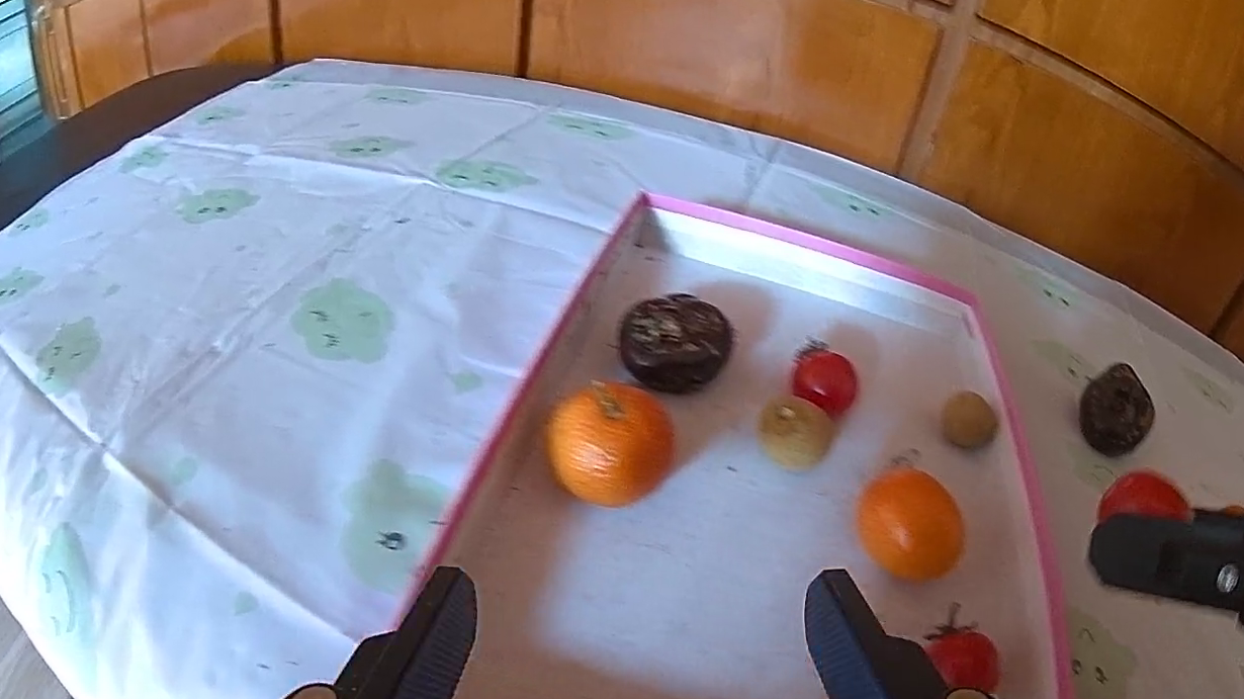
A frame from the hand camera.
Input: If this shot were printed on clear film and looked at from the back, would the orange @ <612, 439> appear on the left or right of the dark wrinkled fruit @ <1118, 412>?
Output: right
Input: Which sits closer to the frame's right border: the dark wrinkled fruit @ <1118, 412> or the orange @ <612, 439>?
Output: the dark wrinkled fruit
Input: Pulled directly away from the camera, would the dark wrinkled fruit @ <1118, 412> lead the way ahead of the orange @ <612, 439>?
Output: yes
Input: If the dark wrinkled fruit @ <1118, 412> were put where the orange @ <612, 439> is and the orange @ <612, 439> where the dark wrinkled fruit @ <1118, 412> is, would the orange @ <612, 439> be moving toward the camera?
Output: no
